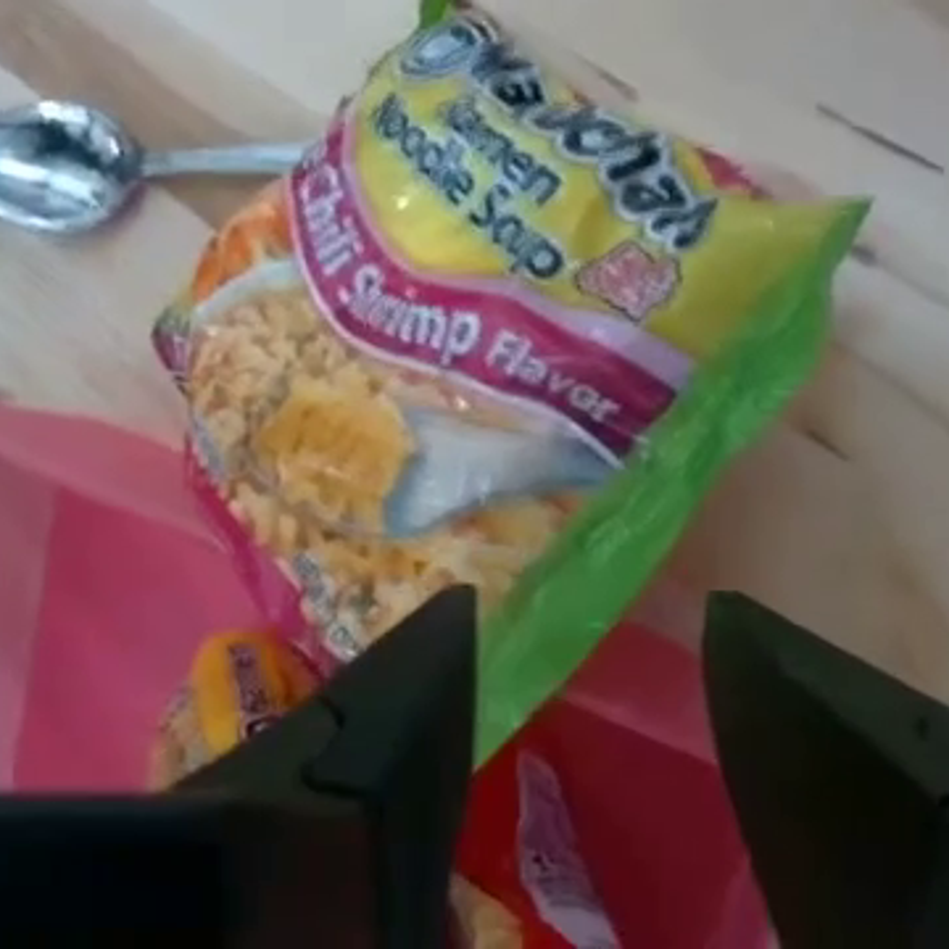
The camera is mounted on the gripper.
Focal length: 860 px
### In the picture, would the spoon located at <54, 167> be moved right or left to get to the snack packet located at <488, 338>?
right

### Which direction in the image, down or up, should the spoon located at <54, 167> be moved toward the snack packet located at <488, 338>?
down

